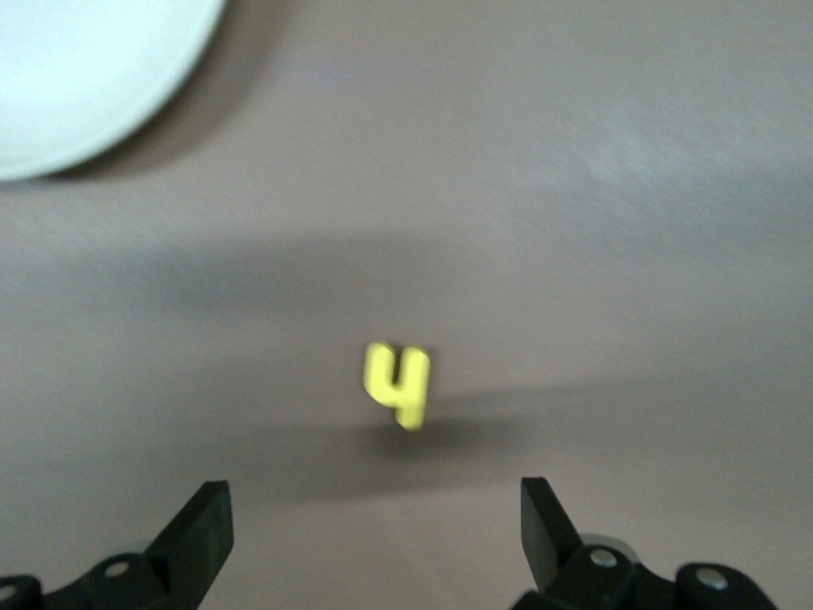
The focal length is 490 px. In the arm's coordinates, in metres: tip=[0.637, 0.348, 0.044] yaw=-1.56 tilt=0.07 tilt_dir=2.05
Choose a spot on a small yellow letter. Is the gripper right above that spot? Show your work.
Small yellow letter: at (404, 397)
Where the gripper would land: (389, 431)
Error right in the image ~ 0.007 m
Error up in the image ~ 0.018 m
Image right, in the arm's axes = (cos(yaw), sin(yaw)) = (cos(-1.56), sin(-1.56)) = (0.011, -1.000)
Image up, in the arm's axes = (-sin(yaw), cos(yaw)) = (1.000, 0.011)
Move = error right * image right + error up * image up = 0.007 * (0.011, -1.000) + 0.018 * (1.000, 0.011) = (0.018, -0.007) m
Goal = tip + move = (0.637, 0.348) + (0.018, -0.007) = (0.655, 0.341) m
Length of the move = sqrt(0.018**2 + (-0.007)**2) = 0.019 m
Lined up (within 0.02 m)? 0.019 < 0.02, so yes
